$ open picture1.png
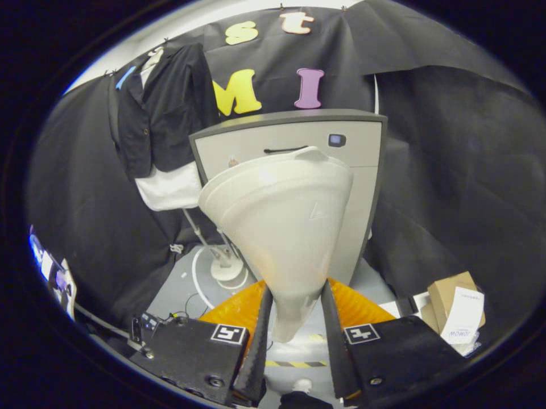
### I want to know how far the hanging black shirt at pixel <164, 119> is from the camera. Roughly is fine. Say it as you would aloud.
forty-nine centimetres

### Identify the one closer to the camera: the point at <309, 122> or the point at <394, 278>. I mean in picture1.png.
the point at <309, 122>

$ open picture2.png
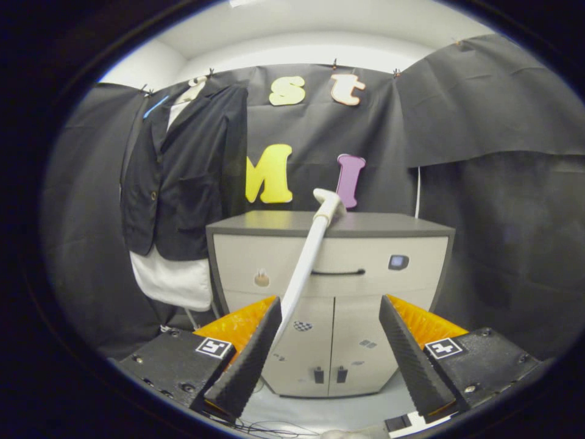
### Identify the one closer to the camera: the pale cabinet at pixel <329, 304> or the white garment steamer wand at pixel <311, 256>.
the white garment steamer wand

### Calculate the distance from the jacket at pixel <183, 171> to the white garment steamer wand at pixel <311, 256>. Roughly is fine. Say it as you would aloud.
forty-four centimetres

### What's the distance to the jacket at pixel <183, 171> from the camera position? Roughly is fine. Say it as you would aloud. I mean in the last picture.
forty-seven centimetres

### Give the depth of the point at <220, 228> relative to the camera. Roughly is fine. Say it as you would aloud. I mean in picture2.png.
thirty-seven centimetres

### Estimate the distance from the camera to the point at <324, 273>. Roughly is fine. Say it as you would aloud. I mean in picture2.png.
thirty-five centimetres

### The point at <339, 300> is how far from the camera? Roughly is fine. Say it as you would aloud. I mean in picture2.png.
thirty-seven centimetres

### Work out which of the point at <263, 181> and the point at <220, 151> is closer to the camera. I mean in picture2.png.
the point at <220, 151>

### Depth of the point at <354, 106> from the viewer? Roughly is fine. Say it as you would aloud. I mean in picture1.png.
eighty-one centimetres

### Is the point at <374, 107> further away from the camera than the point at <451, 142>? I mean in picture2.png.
yes

